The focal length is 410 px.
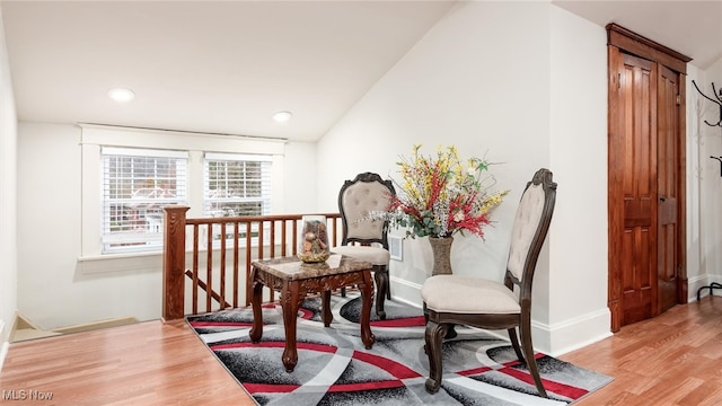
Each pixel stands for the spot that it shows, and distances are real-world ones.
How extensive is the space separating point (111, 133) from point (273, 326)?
2778 mm

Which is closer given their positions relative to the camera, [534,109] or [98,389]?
[98,389]

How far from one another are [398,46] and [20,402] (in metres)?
3.61

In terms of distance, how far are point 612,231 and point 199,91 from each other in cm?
370

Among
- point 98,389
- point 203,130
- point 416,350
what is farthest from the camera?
point 203,130

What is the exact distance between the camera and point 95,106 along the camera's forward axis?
12.4 ft

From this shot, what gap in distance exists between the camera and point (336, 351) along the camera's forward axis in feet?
8.57

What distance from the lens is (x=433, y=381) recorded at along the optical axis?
2.08m

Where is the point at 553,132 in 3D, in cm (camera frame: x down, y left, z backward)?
(-46, -125, -263)

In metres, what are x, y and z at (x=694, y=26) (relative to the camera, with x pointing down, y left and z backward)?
(-1.37, -2.59, -3.15)

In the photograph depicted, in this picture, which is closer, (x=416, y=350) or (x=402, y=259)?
(x=416, y=350)

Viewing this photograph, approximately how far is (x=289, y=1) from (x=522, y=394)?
2.94 meters

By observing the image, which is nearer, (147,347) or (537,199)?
(537,199)

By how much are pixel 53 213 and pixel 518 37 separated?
4.43m

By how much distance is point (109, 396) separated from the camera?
2.05 m

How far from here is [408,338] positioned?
2832 millimetres

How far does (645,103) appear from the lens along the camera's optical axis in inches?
128

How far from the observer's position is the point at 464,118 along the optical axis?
3291 mm

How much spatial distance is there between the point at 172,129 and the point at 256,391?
3385 millimetres

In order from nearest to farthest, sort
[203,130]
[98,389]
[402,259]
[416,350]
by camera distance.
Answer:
1. [98,389]
2. [416,350]
3. [402,259]
4. [203,130]

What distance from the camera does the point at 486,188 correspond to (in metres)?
3.08

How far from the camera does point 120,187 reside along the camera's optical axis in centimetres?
435

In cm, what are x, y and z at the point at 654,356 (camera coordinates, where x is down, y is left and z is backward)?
(97, -185, -254)
